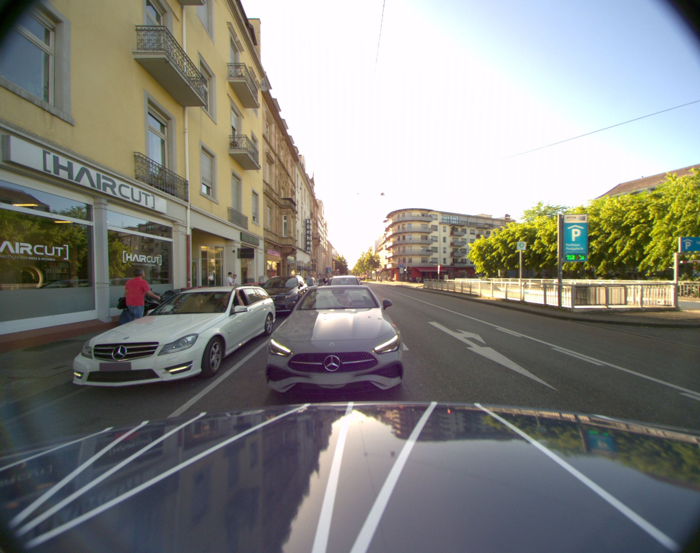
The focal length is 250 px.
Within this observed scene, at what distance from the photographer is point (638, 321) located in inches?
323

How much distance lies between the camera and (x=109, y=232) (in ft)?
23.4

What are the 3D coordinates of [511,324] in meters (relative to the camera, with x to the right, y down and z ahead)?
(5.60, 1.57, 8.61)

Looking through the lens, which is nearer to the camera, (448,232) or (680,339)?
(680,339)

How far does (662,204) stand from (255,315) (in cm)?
2444

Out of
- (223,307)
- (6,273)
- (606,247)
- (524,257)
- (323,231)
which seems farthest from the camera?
(323,231)

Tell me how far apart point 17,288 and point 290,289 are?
949cm

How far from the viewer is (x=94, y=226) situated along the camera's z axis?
21.5 ft

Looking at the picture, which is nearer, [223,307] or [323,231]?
[223,307]

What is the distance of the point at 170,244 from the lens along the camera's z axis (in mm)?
9499

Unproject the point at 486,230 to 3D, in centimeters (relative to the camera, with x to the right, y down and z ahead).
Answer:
(3933, -1411, 7144)

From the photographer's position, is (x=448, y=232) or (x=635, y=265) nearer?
(x=635, y=265)

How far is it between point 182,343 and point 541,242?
3099 centimetres

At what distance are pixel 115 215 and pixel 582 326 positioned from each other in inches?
599

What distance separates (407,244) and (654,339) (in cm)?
5600

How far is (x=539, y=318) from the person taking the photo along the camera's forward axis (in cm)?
988

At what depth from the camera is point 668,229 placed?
14.0m

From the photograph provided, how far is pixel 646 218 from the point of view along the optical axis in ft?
54.2

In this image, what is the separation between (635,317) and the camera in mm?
8794

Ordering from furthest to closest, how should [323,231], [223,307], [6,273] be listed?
1. [323,231]
2. [6,273]
3. [223,307]

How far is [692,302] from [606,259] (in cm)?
830

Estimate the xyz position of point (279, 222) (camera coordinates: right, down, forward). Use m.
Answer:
(-6.87, -5.45, 23.67)

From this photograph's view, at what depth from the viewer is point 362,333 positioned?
346cm
